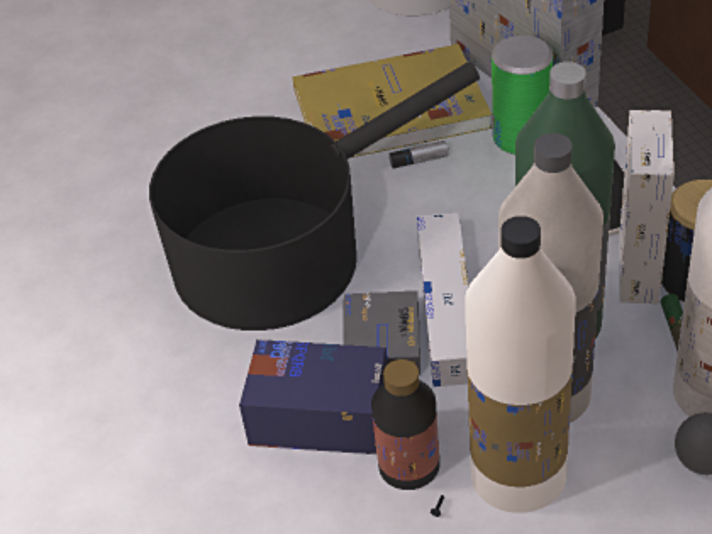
Q: please estimate depth for pixel x=695, y=383
A: 4.1 ft
Q: Determine whether pixel x=421, y=24 is positioned farther from the camera than pixel x=570, y=370. Yes or no?
A: Yes
Q: Estimate, in the real 3D scene, the distance from the box @ x=645, y=205 to pixel x=161, y=82.
A: 2.2 ft
Q: So how far away from us is pixel x=558, y=34 in this picture?
A: 4.9 ft
Q: So how far away from us is the box @ x=645, y=205 in this picture?
A: 4.3 ft
Q: Depth to pixel x=161, y=82, please.
A: 5.6 ft
